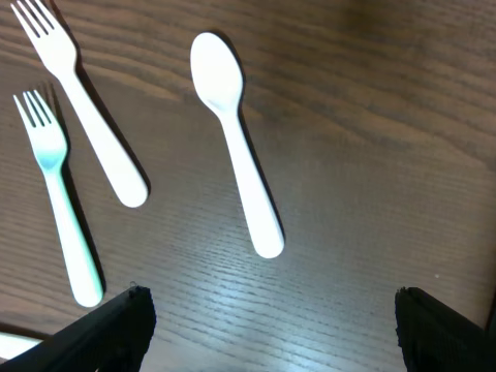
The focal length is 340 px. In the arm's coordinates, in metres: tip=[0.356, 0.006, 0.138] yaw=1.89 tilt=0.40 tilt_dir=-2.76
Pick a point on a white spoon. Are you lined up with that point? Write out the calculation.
White spoon: pixel (214, 66)
Spot straight below the gripper: (275, 221)
Gap right in the picture ≈ -0.043 m
Gap up in the picture ≈ 0.107 m
Picture right, in the arm's axes = (cos(yaw), sin(yaw)) = (cos(1.89), sin(1.89)) = (-0.314, 0.949)
Picture up, in the arm's axes = (-sin(yaw), cos(yaw)) = (-0.949, -0.314)
Move = gap right × picture right + gap up × picture up = -0.043 × (-0.314, 0.949) + 0.107 × (-0.949, -0.314) = (-0.088, -0.074) m
New position = tip + move = (0.356, 0.006) + (-0.088, -0.074) = (0.268, -0.068) m
Length of the move = √((-0.088)² + (-0.074)²) = 0.115 m
Lined up (within 0.02 m)? 0.115 ≥ 0.02, so no
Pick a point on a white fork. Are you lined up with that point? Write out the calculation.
White fork: pixel (47, 34)
Spot straight below the gripper: (275, 221)
Gap right in the picture ≈ -0.164 m
Gap up in the picture ≈ 0.132 m
Picture right, in the arm's axes = (cos(yaw), sin(yaw)) = (cos(1.89), sin(1.89)) = (-0.314, 0.949)
Picture up, in the arm's axes = (-sin(yaw), cos(yaw)) = (-0.949, -0.314)
Move = gap right × picture right + gap up × picture up = -0.164 × (-0.314, 0.949) + 0.132 × (-0.949, -0.314) = (-0.074, -0.197) m
New position = tip + move = (0.356, 0.006) + (-0.074, -0.197) = (0.282, -0.191) m
Length of the move = √((-0.074)² + (-0.197)²) = 0.210 m
Lined up (within 0.02 m)? 0.210 ≥ 0.02, so no
